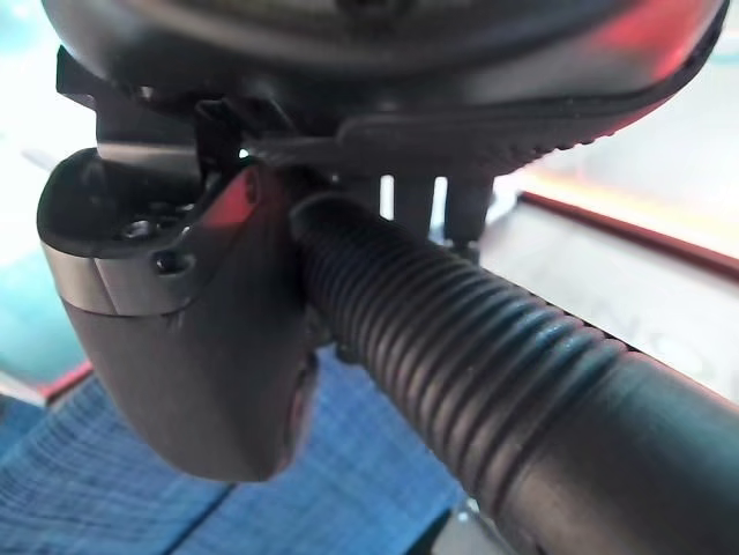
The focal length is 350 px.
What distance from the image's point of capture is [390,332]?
0.061 m

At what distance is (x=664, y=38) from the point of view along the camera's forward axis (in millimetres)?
46

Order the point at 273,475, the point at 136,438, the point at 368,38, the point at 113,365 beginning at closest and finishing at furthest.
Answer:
the point at 368,38 → the point at 113,365 → the point at 273,475 → the point at 136,438

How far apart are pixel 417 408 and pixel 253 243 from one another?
0.043 meters

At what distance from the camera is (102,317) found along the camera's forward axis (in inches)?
2.28

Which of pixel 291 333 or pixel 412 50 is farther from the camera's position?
pixel 291 333

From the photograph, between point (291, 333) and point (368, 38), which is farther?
point (291, 333)

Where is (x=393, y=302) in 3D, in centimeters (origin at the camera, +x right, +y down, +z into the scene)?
(0.4, 0.2, 6.2)

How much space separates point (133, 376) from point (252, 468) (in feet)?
0.121

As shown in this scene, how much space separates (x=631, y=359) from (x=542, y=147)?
0.038 meters

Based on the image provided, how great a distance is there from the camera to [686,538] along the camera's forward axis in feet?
0.118

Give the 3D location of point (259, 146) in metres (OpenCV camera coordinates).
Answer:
(-0.020, -0.026, 0.064)

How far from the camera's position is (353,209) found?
0.085 meters

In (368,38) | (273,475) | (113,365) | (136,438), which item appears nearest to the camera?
(368,38)

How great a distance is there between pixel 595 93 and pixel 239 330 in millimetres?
72

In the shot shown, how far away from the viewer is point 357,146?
0.062m

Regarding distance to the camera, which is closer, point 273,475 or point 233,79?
point 233,79

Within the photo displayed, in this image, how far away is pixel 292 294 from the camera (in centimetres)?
8.2

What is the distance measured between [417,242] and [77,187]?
0.062 meters

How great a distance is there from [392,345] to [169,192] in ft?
0.149

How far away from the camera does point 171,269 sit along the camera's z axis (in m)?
0.055

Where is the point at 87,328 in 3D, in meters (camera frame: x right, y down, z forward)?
(-0.049, 0.007, 0.061)

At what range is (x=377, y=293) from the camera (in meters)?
0.065
